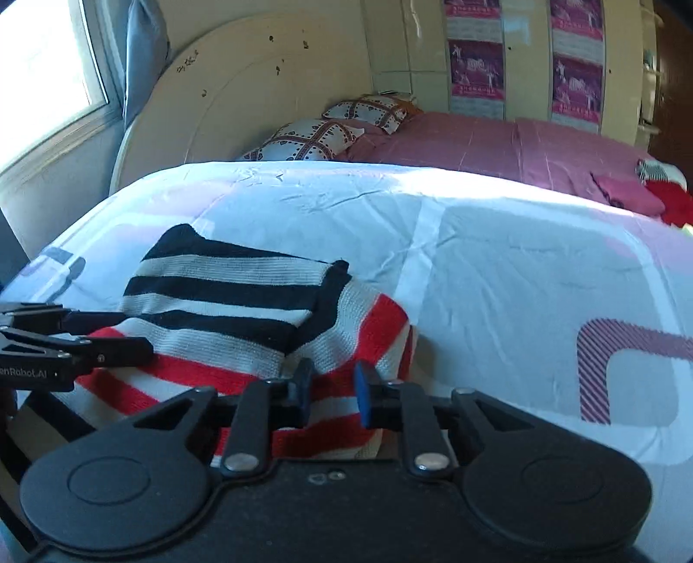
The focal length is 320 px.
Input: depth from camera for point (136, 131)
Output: 76.6 centimeters
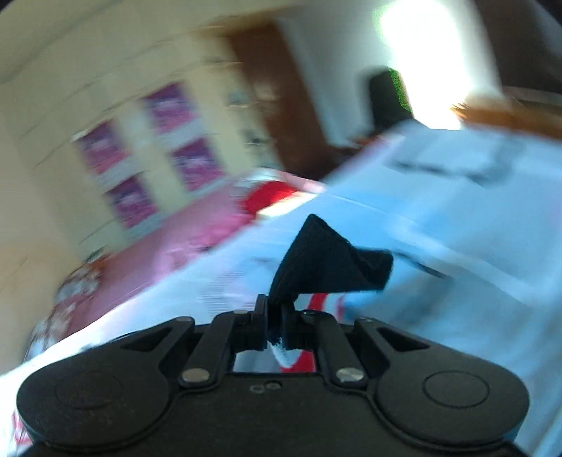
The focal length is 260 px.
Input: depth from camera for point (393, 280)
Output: 26.0 centimeters
